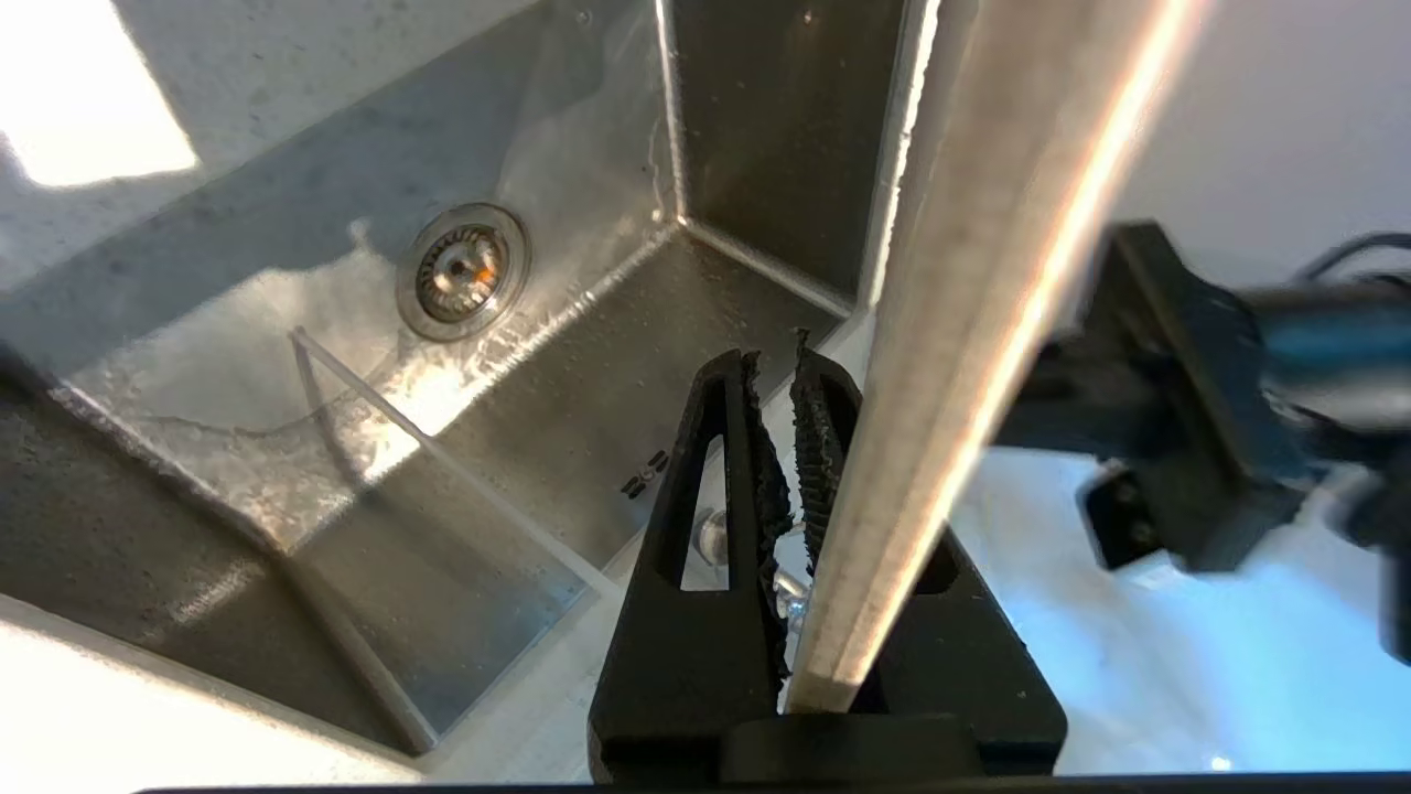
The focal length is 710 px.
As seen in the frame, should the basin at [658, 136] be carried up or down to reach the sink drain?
down
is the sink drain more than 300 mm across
No.
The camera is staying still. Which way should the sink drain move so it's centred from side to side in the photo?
right
